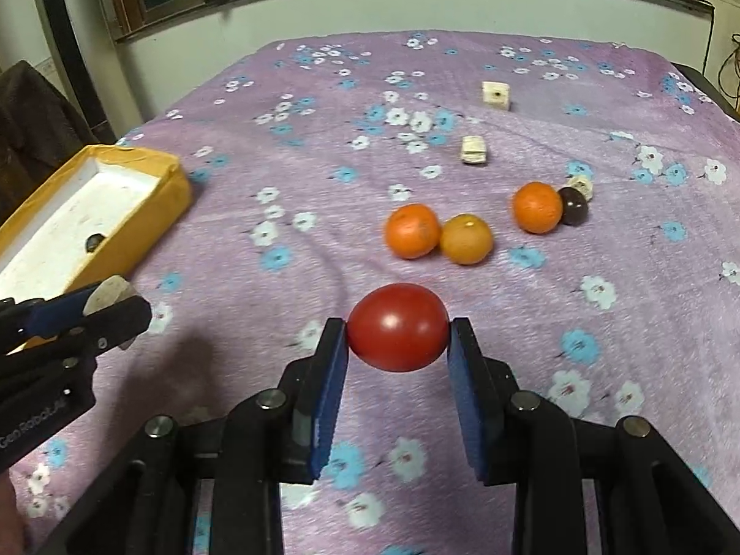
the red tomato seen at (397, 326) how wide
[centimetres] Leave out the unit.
3.0
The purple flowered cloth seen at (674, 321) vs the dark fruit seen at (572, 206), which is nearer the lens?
purple flowered cloth
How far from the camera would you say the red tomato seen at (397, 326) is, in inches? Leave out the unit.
4.0
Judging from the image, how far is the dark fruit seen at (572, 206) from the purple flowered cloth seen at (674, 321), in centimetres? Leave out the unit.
10.0
